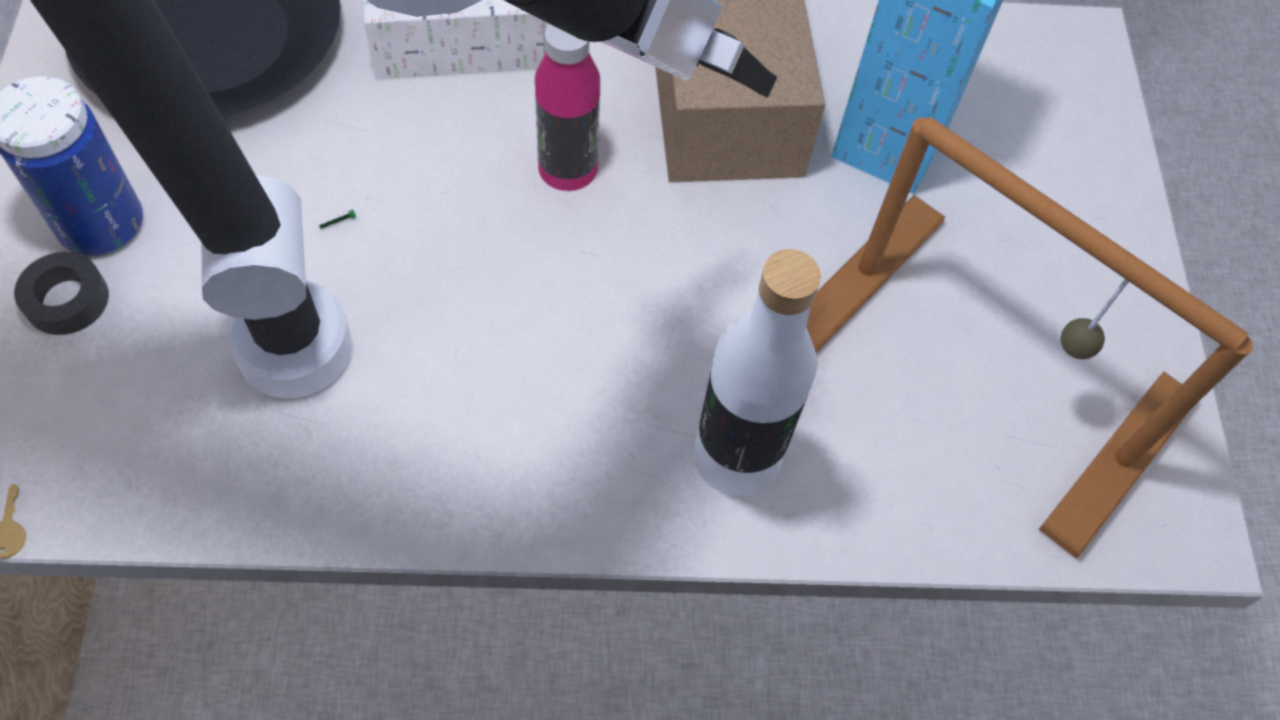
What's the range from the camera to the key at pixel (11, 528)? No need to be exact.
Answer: 77 cm
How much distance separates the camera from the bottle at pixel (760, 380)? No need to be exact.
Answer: 67 cm
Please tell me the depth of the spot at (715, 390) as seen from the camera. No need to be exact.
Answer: 71 cm
